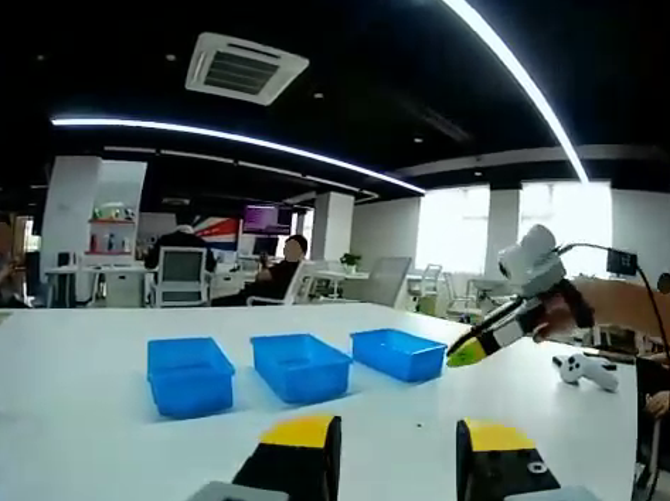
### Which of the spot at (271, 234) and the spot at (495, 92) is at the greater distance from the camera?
the spot at (271, 234)

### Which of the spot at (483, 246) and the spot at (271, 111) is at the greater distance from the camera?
the spot at (483, 246)

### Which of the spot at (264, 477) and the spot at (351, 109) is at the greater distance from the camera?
the spot at (351, 109)

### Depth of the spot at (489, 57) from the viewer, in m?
about 1.87 meters

